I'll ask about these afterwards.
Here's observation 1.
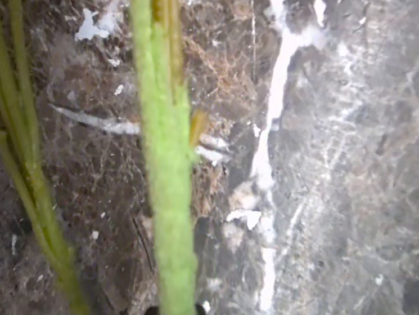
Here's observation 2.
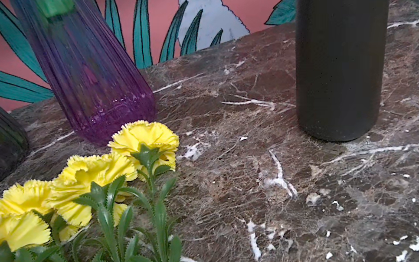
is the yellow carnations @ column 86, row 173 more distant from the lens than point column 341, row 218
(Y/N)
Y.
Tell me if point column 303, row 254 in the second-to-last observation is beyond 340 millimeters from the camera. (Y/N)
N.
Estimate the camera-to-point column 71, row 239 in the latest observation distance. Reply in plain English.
Point column 71, row 239 in the latest observation has a depth from the camera of 321 millimeters.
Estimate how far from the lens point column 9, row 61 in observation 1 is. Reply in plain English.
Seen from the camera, point column 9, row 61 in observation 1 lies at a depth of 142 millimeters.
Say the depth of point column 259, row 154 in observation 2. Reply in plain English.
Point column 259, row 154 in observation 2 appears at a camera distance of 340 millimeters.
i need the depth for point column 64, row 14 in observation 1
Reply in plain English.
Along the camera's viewing axis, point column 64, row 14 in observation 1 is 140 millimeters out.
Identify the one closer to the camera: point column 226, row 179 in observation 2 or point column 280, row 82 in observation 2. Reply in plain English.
Of point column 226, row 179 in observation 2 and point column 280, row 82 in observation 2, the camera is closer to point column 226, row 179 in observation 2.
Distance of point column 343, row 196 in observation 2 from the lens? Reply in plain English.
The camera is separated from point column 343, row 196 in observation 2 by 265 millimeters.
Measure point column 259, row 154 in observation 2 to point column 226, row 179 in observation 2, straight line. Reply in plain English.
The estimated distance from point column 226, row 179 in observation 2 to point column 259, row 154 in observation 2 is 49 millimeters.
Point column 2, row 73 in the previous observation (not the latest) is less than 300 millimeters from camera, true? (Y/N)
Y.
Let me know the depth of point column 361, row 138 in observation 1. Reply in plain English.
Point column 361, row 138 in observation 1 has a depth from the camera of 155 millimeters.
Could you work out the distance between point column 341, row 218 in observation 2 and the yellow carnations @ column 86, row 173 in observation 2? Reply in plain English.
A straight line from point column 341, row 218 in observation 2 to the yellow carnations @ column 86, row 173 in observation 2 would be 237 millimeters long.
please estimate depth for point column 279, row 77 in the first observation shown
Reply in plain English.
Along the camera's viewing axis, point column 279, row 77 in the first observation shown is 149 millimeters out.
